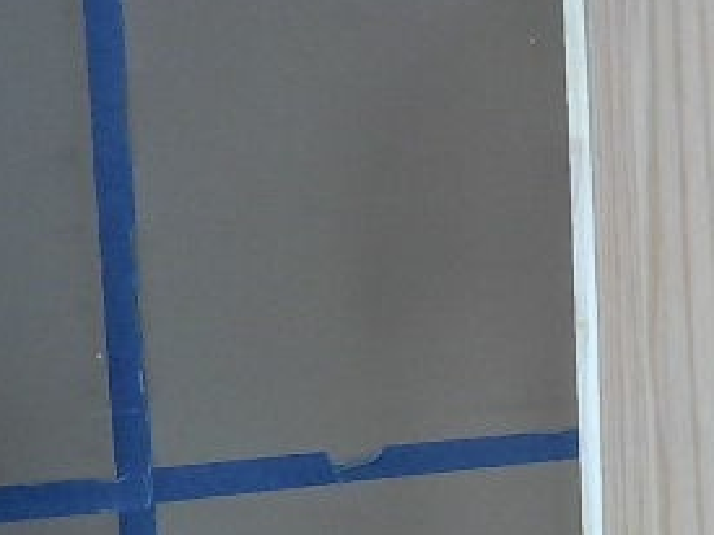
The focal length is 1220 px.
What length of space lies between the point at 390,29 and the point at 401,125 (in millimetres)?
26

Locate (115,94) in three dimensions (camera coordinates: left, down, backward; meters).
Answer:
(0.062, -0.044, -0.330)

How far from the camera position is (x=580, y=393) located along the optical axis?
35.9 cm

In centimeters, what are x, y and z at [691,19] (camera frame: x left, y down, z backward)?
(-7.7, -5.7, -27.8)

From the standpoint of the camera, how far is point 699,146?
0.908ft

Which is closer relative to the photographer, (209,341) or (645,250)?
(645,250)

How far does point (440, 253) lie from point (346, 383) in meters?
0.046

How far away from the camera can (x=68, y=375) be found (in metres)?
0.331

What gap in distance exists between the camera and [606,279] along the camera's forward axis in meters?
0.335

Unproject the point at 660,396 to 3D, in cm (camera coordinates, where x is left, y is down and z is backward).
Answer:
(-7.8, 3.3, -30.4)

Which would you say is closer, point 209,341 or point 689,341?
point 689,341

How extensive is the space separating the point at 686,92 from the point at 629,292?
6.0 centimetres

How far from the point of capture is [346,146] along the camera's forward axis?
0.342 metres

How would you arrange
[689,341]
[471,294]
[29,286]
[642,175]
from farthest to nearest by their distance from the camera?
[471,294] > [29,286] > [642,175] > [689,341]

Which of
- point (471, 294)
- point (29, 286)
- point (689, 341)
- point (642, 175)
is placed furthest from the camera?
point (471, 294)

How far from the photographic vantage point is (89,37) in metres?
0.328

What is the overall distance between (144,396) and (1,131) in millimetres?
77

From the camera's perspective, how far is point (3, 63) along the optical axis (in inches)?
12.78

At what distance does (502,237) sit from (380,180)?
3.9 centimetres

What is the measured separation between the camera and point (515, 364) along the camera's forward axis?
1.166 ft

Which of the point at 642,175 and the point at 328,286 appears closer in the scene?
the point at 642,175

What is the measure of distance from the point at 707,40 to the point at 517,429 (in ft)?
0.443

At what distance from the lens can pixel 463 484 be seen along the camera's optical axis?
0.354m
